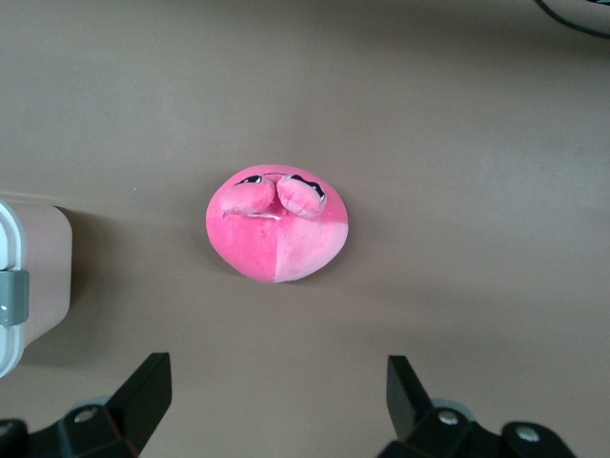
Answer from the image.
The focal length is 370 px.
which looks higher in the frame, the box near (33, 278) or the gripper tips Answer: the box near (33, 278)
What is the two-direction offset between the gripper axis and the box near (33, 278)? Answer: 32.5 cm to the left, 3.2 cm down
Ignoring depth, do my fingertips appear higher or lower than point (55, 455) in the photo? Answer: higher
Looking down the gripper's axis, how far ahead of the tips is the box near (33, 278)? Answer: 28.9 cm
